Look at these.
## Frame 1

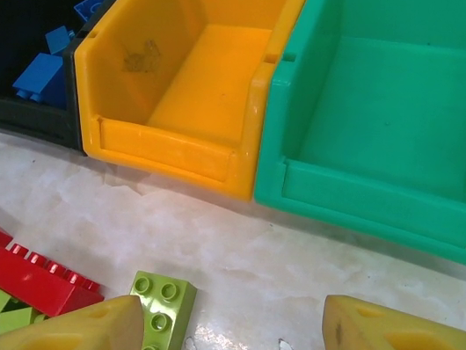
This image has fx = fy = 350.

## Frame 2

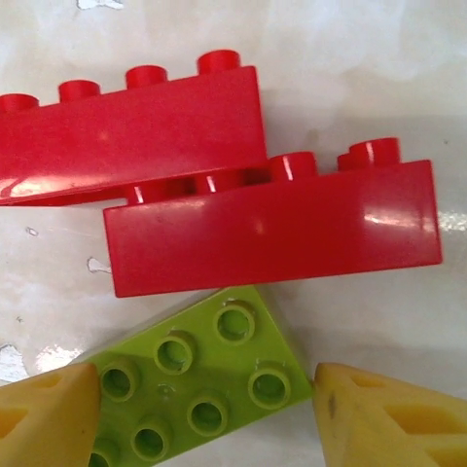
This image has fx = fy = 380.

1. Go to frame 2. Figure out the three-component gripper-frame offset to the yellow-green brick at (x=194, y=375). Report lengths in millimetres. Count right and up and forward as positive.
-3, 2, 1
